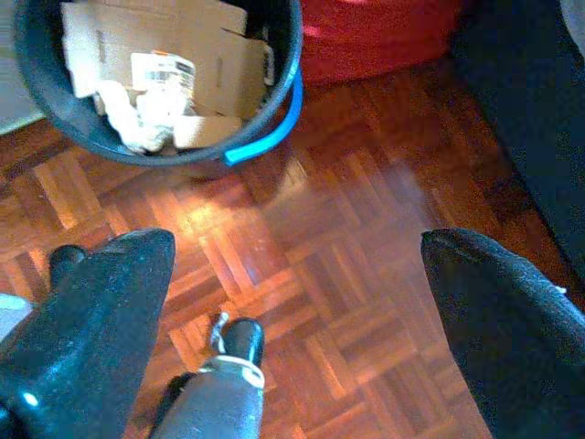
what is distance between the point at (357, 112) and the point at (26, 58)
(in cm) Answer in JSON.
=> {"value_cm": 49.9}
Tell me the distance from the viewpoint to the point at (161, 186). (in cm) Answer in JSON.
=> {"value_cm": 66.1}
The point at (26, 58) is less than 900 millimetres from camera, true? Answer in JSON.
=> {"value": true}
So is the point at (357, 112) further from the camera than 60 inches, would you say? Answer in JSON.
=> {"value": false}
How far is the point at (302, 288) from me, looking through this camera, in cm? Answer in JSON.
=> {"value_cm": 65.9}
